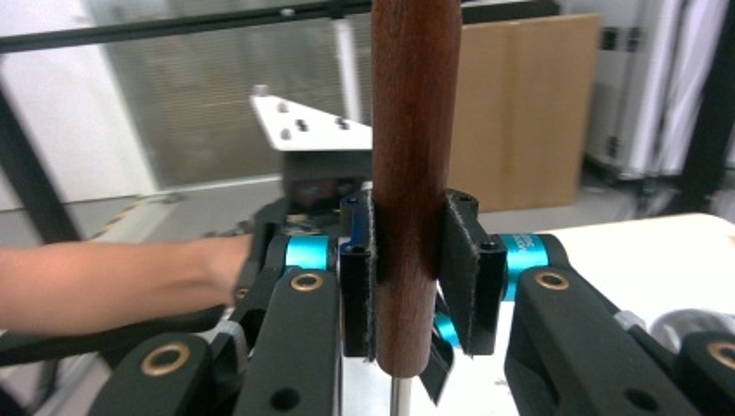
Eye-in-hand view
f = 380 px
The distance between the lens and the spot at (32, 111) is 233 cm.
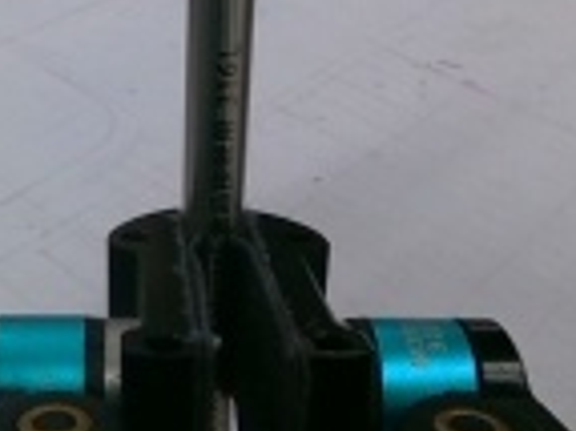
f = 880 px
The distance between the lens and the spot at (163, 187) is 35 cm.
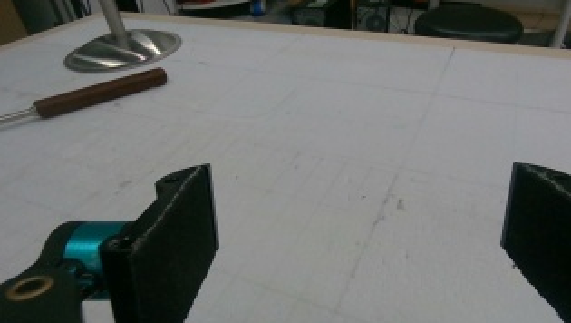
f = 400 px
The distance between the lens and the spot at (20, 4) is 223 cm.
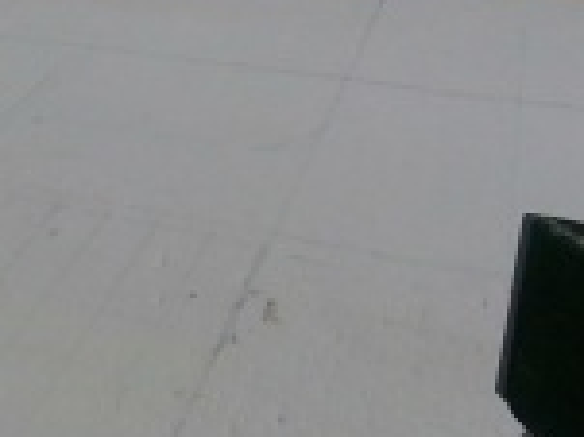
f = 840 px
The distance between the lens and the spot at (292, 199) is 31 cm.
